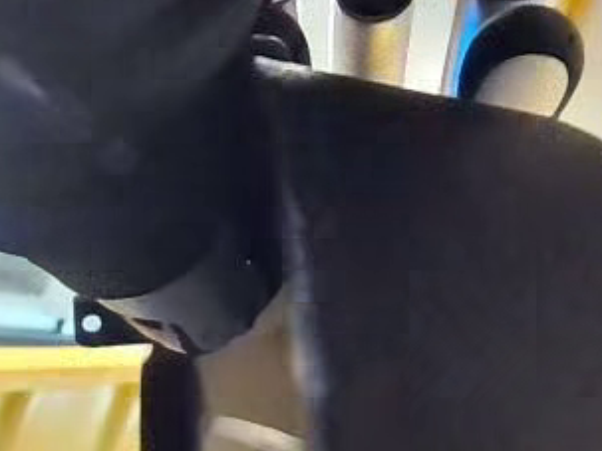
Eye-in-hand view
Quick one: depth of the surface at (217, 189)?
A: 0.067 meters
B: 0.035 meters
A
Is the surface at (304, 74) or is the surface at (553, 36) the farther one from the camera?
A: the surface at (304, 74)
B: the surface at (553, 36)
B
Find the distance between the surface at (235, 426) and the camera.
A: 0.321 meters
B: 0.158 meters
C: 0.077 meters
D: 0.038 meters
C
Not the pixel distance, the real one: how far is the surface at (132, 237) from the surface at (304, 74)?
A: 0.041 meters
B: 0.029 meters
B
